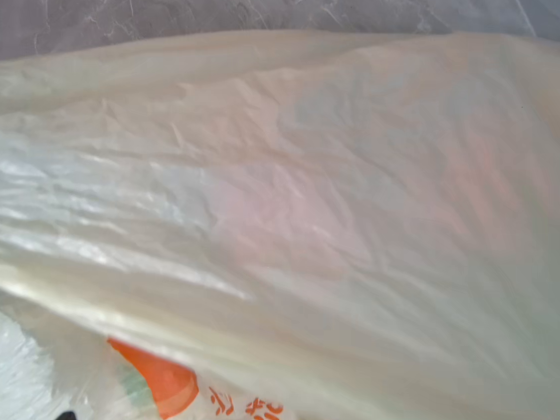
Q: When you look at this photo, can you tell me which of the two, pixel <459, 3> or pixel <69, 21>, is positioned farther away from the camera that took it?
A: Pixel <69, 21> lies farther out.
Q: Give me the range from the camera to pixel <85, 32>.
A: I'd estimate 34.6 cm.
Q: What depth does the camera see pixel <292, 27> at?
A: Its depth is about 30.7 cm.
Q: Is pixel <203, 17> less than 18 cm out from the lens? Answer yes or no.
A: No.
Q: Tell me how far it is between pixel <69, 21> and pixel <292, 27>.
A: Best guess: 24.7 cm.
